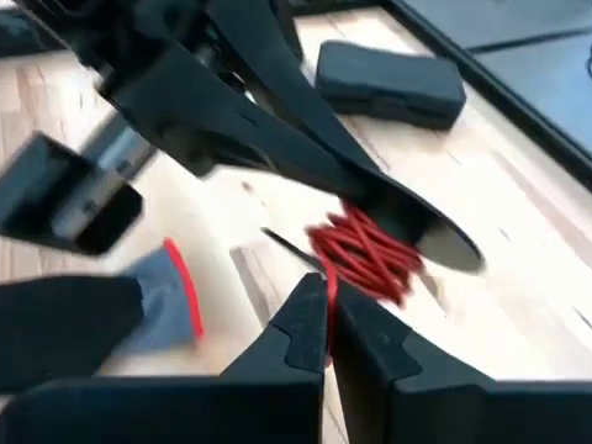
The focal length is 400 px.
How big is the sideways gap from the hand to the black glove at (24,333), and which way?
7.1 inches to the left.
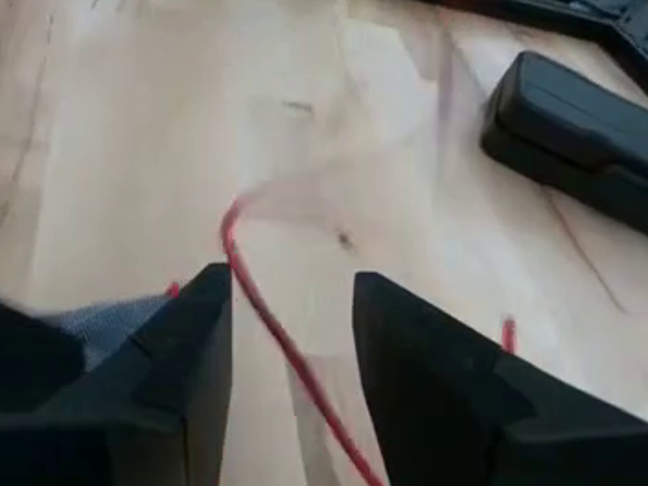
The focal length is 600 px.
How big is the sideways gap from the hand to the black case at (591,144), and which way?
7.0 inches to the right.
